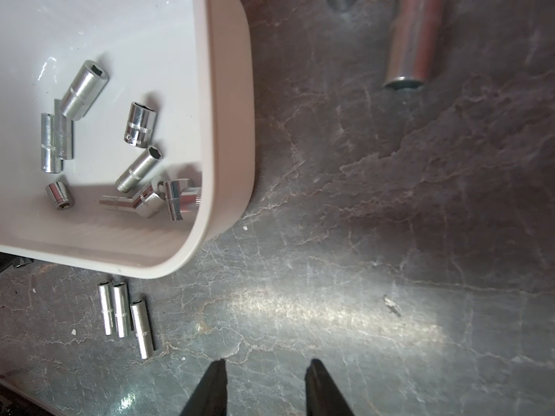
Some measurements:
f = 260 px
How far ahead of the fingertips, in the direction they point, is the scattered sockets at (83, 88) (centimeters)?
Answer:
17.3 cm
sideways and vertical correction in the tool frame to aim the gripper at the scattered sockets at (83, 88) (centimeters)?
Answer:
14.6 cm to the left; 8.8 cm up
